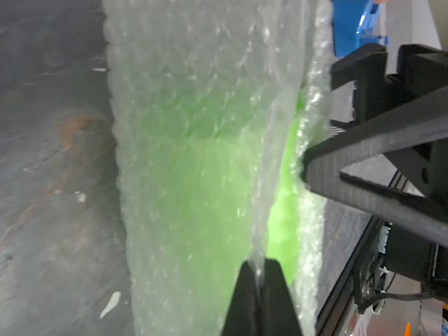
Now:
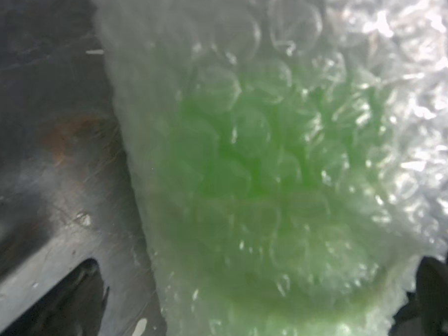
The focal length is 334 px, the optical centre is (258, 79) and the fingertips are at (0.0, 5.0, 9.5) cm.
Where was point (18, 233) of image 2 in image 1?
[33, 199]
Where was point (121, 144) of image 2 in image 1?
[111, 141]
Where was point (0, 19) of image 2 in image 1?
[40, 41]
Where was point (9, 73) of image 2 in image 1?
[42, 79]
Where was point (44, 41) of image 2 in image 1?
[66, 58]
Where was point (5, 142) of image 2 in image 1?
[33, 128]
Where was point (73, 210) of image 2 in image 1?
[73, 187]
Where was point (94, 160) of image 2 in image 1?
[91, 149]
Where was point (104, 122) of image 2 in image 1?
[101, 121]
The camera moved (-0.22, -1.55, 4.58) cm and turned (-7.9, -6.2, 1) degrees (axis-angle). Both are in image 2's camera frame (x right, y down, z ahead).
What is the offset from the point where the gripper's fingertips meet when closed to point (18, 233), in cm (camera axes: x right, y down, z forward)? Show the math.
In image 1: (33, 199)
Lens distortion: small
With the camera's turn undone = (33, 199) rotated by (7.9, 6.2, -1) degrees = (91, 147)
Disparity in y = 147 - 233 = -86 px
Pixels from centre = 147 - 79 = 68 px
Depth = (focal length × move down - pixels from centre × move ahead) / disparity = (334 × (-1.55) - 68 × 4.58) / (-86) = (-517.7 - 311.44) / (-86) = -829.14 / (-86) = 9.6 cm
Right of the camera ≈ -6.9 cm
Down from the camera ≈ 4.2 cm
Offset = (right, down, depth) - fingertips = (-6.9, 4.2, 9.6) - (0.0, 5.0, 9.5) = (-6.9, -0.8, 0.1) cm
Would the fingertips close on that exact spot? no
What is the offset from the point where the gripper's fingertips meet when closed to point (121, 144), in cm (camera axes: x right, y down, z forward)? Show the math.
In image 1: (111, 141)
Lens distortion: small
With the camera's turn undone = (111, 141) rotated by (7.9, 6.2, -1) degrees = (155, 95)
Disparity in y = 95 - 144 = -49 px
Pixels from centre = 95 - 79 = 16 px
Depth = (focal length × move down - pixels from centre × move ahead) / disparity = (334 × (-1.55) - 16 × 4.58) / (-49) = (-517.7 - 73.28) / (-49) = -590.98 / (-49) = 12.1 cm
Right of the camera ≈ -4.9 cm
Down from the camera ≈ 2.2 cm
Offset = (right, down, depth) - fingertips = (-4.9, 2.2, 12.1) - (0.0, 5.0, 9.5) = (-4.9, -2.8, 2.6) cm
Would the fingertips close on that exact spot? no
